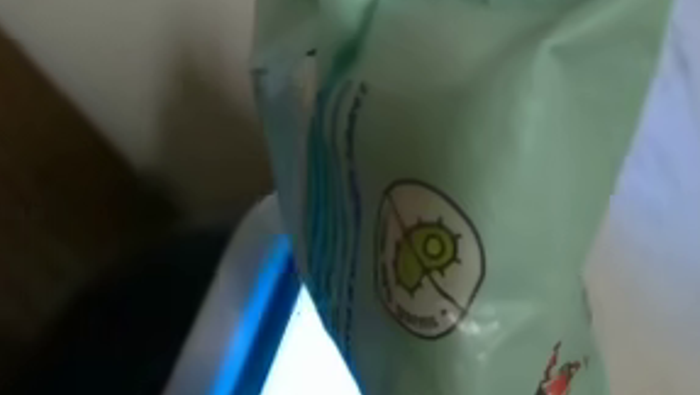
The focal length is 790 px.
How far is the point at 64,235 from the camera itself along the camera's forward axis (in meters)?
0.209

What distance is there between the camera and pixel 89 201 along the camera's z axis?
0.715ft

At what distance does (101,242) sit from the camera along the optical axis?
21.6 cm

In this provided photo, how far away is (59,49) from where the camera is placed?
0.712ft

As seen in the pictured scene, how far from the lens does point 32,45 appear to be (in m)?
0.218

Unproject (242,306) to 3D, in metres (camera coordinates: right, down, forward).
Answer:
(-0.016, 0.016, 0.125)

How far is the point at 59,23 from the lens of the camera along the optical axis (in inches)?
8.37

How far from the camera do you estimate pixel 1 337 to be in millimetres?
188

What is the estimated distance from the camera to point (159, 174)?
230 millimetres

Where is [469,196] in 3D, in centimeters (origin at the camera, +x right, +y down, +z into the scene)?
(1.0, 0.0, 6.6)

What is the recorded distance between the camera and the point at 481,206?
0.066 metres

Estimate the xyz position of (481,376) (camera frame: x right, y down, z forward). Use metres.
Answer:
(0.011, 0.015, 0.067)
